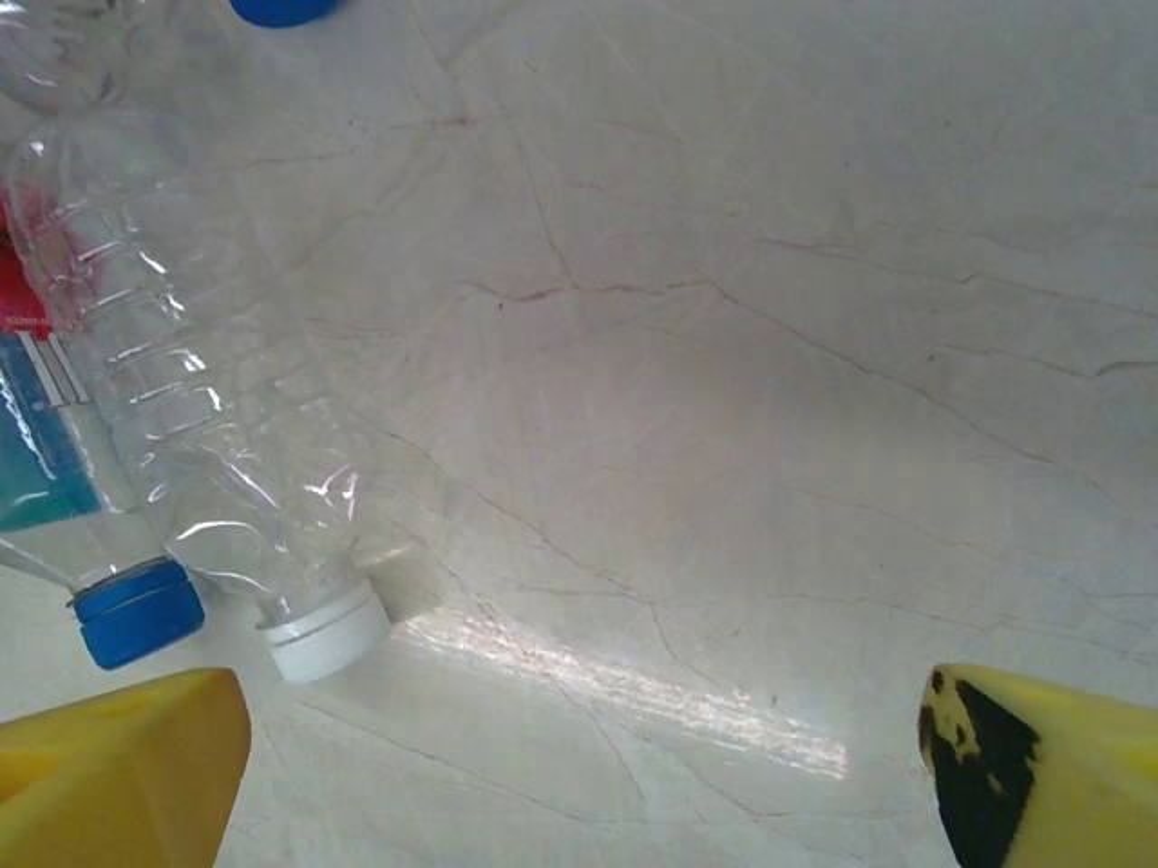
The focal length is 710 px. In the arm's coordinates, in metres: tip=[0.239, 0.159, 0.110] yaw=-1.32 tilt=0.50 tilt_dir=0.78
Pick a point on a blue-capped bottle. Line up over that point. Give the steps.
Blue-capped bottle: at (55, 452)
Where the gripper would land: (680, 554)
Error right in the image ≈ -0.163 m
Error up in the image ≈ 0.029 m
Image right, in the arm's axes = (cos(yaw), sin(yaw)) = (cos(-1.32), sin(-1.32)) = (0.248, -0.969)
Image up, in the arm's axes = (-sin(yaw), cos(yaw)) = (0.969, 0.248)
Move = error right × image right + error up × image up = -0.163 × (0.248, -0.969) + 0.029 × (0.969, 0.248) = (-0.012, 0.165) m
Target = tip + move = (0.239, 0.159) + (-0.012, 0.165) = (0.227, 0.324) m
Length of the move = √((-0.012)² + 0.165²) = 0.165 m
Lined up already (within 0.02 m)? 0.165 ≥ 0.02, so no
